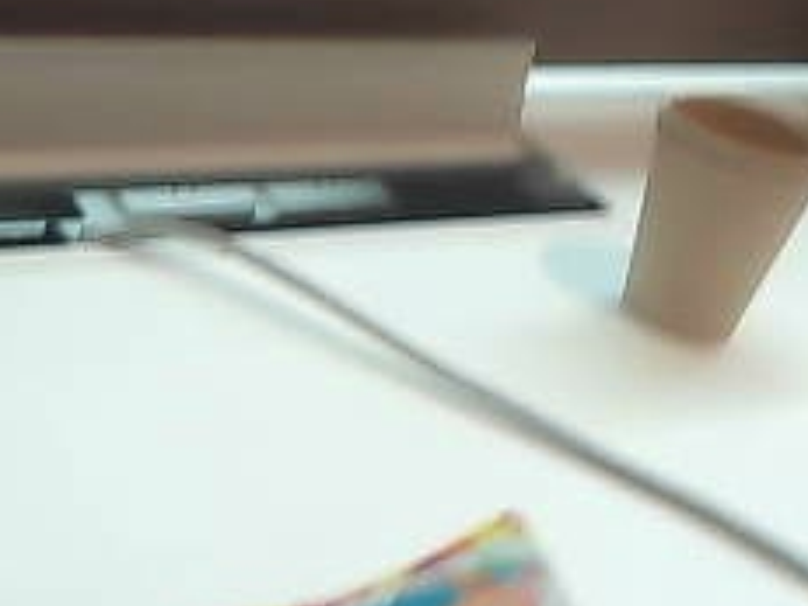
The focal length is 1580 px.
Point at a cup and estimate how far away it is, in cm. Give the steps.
Pixel: (739, 169)
Endpoints: (680, 333), (754, 110)
Apparent size = sqrt((754 - 680)^2 + (333 - 110)^2) = 235 px
Actual size: about 10.7 cm
Distance = focal length * actual size / apparent size = 1580 * 10.7 / 235 = 71.9 cm
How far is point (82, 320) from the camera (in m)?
0.630
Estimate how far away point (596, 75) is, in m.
0.942
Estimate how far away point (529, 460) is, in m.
0.610
